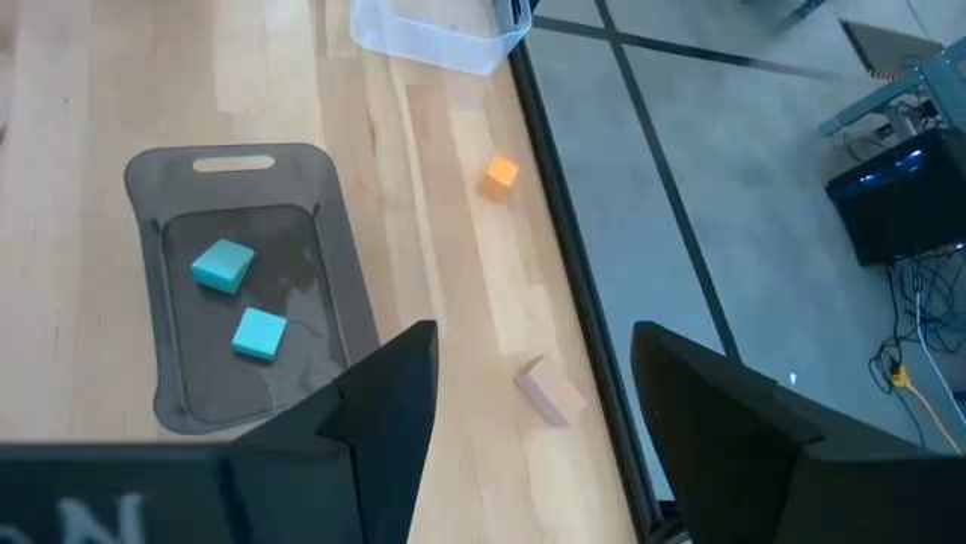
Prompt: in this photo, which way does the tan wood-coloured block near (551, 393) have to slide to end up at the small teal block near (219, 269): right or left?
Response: Left.

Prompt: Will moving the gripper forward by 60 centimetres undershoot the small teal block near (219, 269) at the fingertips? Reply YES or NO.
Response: NO.

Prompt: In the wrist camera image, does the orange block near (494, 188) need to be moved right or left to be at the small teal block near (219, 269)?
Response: Left.

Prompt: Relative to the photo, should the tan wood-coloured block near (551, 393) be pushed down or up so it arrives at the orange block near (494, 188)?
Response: Up.

